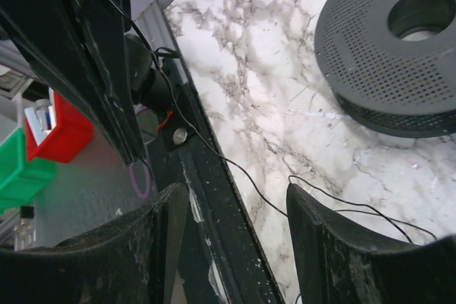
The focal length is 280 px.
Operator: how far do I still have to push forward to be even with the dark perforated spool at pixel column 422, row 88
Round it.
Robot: About 11 cm.
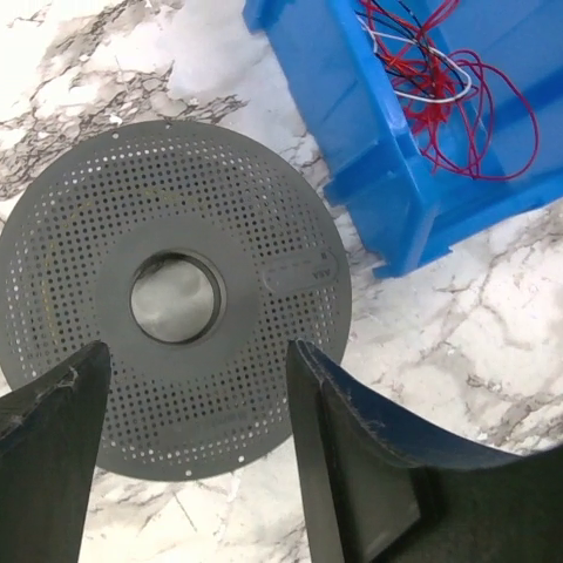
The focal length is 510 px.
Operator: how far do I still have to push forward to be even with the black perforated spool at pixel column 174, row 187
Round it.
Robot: About 14 cm.
